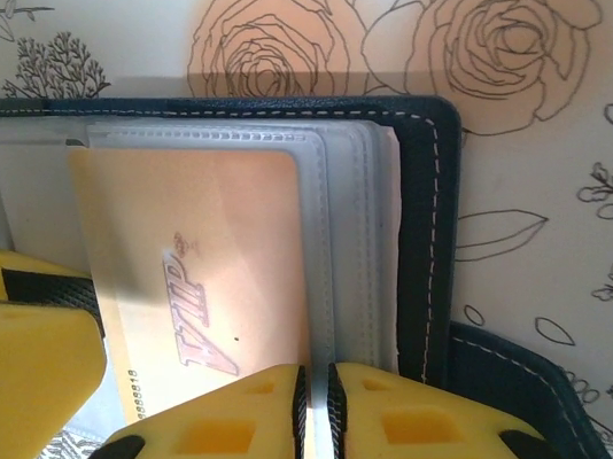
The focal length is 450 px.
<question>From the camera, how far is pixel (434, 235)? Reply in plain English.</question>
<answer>7.9 cm.</answer>
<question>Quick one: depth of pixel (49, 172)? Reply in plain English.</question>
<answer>I'd estimate 11.0 cm.</answer>
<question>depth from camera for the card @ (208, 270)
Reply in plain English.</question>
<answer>That's 9.4 cm.</answer>
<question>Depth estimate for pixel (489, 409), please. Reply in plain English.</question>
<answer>Estimated at 6.9 cm.</answer>
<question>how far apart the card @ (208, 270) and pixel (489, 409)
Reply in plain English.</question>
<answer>roughly 5.8 cm</answer>
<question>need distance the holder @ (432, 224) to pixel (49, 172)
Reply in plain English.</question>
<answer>approx 9.1 cm</answer>
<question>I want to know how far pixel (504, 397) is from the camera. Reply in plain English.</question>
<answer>Roughly 8.2 cm.</answer>
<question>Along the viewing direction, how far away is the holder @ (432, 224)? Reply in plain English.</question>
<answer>The depth is 7.8 cm.</answer>
